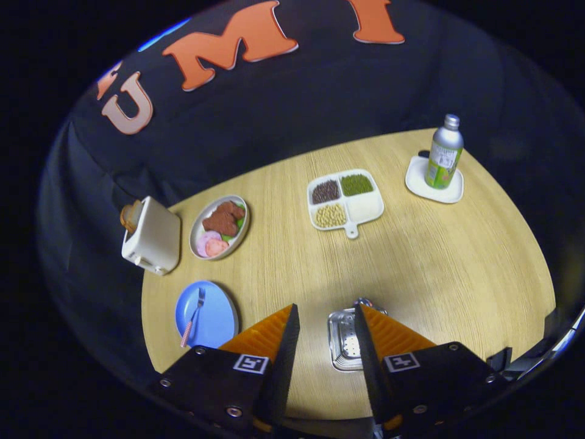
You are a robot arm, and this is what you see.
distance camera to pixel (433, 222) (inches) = 12
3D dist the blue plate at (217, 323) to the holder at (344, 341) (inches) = 11
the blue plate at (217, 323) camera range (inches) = 14
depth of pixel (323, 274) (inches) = 13
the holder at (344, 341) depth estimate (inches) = 9
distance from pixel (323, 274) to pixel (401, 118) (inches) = 24
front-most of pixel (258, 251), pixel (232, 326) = pixel (232, 326)
